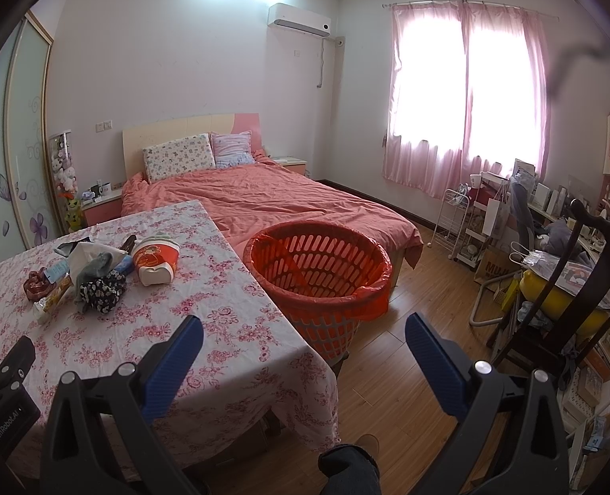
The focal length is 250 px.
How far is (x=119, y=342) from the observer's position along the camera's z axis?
227 millimetres

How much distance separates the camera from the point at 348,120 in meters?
2.912

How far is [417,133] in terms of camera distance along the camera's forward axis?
7.286 ft

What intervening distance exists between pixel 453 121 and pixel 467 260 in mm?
1350

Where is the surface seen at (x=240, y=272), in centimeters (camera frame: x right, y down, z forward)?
(-10.5, 4.0, 38.5)

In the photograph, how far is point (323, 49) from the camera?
2530mm

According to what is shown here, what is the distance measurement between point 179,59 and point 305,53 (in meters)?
1.604

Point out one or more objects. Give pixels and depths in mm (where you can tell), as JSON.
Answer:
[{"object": "bed", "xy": [275, 198], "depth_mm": 1524}, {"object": "wire cart", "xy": [456, 199]}, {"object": "orange basket", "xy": [318, 270], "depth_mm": 628}, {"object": "dark wooden chair", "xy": [574, 316]}]

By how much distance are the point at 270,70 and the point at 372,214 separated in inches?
90.75

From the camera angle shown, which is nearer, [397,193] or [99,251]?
[99,251]

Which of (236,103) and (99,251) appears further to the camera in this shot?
(236,103)

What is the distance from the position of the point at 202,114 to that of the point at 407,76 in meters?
2.253

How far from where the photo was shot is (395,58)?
2013mm

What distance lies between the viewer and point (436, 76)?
1.769 m

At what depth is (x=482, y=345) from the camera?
105.6 centimetres

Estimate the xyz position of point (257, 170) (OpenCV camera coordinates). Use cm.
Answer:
(-43.4, -70.3, 212.6)

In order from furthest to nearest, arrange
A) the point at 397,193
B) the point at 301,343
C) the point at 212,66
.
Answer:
the point at 397,193
the point at 212,66
the point at 301,343

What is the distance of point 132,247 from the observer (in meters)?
0.413
